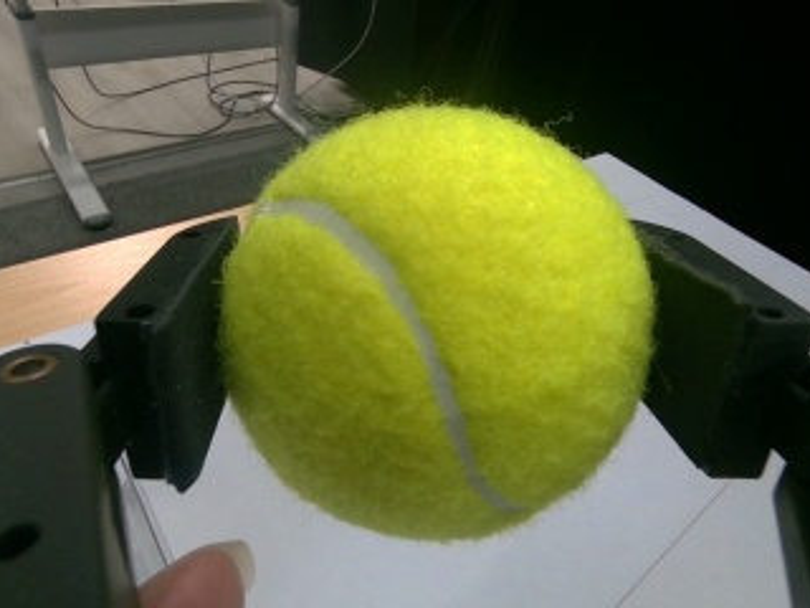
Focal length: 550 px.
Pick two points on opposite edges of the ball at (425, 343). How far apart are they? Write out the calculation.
Physical size ≈ 6.7 cm
Edge pixels: (337, 516), (536, 131)
Size in the image = √((536 − 337)² + (516 − 131)²) = 433 px
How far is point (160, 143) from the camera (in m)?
1.77
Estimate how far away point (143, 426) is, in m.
0.08
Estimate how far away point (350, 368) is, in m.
0.07
